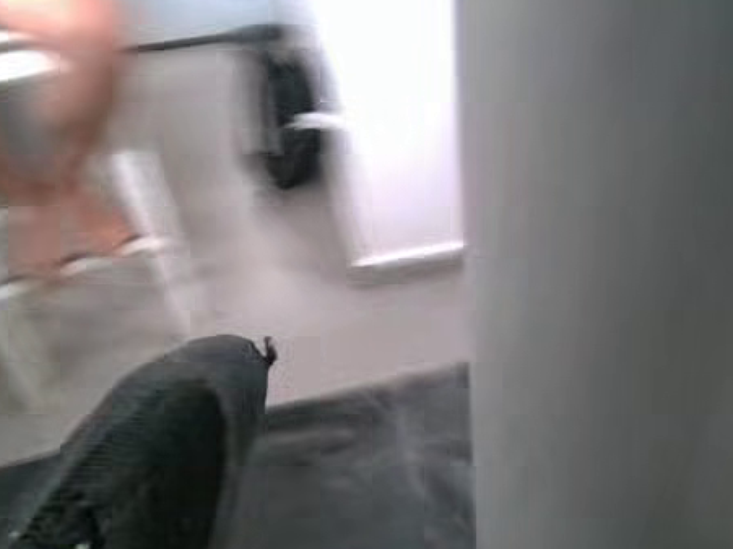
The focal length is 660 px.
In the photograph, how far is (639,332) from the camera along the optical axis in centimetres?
3.3

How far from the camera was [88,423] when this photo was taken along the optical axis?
7.5 centimetres

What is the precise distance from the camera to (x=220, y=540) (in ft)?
0.268

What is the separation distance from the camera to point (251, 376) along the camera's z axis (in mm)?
88

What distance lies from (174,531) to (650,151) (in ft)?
0.210

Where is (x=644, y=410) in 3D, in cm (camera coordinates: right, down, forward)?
(1.5, 0.8, 3.5)

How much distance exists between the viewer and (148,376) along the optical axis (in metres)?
0.081

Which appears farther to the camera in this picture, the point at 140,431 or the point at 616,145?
the point at 140,431

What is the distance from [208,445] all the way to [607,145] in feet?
0.203

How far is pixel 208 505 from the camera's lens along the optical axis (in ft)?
0.254

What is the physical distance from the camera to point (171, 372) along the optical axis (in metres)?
0.081

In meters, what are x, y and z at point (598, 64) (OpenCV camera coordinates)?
(0.010, -0.009, 0.028)

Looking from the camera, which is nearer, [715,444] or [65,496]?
[715,444]

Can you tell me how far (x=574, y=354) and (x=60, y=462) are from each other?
0.183 feet

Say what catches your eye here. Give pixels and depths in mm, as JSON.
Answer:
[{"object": "leg", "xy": [685, 268], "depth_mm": 30}]

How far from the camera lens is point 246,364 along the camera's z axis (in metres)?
0.087

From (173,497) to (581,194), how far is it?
0.057 m
